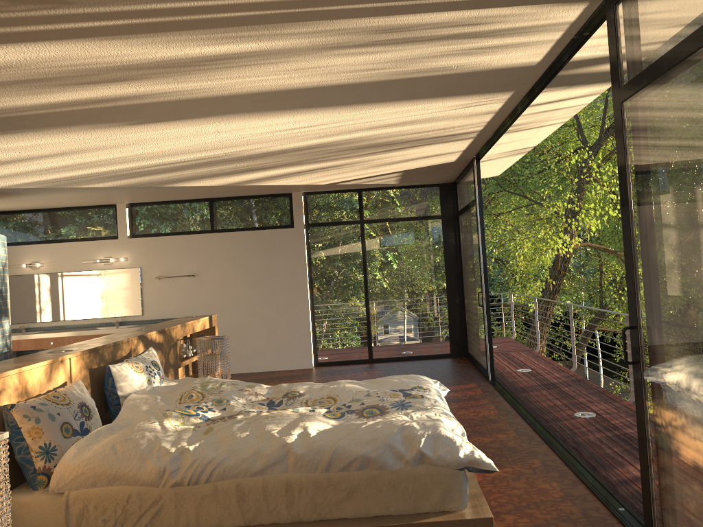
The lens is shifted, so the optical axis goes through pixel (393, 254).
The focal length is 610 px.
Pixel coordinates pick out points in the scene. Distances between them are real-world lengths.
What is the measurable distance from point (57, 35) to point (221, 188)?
12.1 ft

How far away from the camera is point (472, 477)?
300 cm

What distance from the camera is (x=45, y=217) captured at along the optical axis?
8.55 meters

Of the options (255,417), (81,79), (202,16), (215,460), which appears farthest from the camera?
(255,417)

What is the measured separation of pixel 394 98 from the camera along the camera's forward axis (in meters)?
3.61

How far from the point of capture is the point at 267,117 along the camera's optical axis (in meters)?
3.42

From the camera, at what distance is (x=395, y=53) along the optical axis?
284 cm

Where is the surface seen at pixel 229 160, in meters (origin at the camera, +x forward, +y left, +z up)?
(4.25, 1.15, 0.66)

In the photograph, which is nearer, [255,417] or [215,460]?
[215,460]

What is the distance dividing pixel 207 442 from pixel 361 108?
2075mm

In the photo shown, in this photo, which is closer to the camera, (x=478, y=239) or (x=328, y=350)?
(x=478, y=239)

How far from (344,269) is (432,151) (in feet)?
10.8

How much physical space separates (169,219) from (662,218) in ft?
24.7

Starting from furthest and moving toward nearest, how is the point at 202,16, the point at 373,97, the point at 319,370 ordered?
1. the point at 319,370
2. the point at 373,97
3. the point at 202,16

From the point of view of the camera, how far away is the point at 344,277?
8621mm

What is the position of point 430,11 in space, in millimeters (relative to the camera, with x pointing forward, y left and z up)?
(2449, -150, 982)

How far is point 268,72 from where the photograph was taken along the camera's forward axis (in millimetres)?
2720

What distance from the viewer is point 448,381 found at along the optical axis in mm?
6898

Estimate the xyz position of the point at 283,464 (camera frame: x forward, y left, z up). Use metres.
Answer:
(2.63, 0.48, -0.91)

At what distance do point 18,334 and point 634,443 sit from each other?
7985 mm

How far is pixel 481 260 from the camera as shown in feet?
22.2

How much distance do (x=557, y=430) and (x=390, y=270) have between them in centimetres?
436

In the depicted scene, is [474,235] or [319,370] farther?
[319,370]
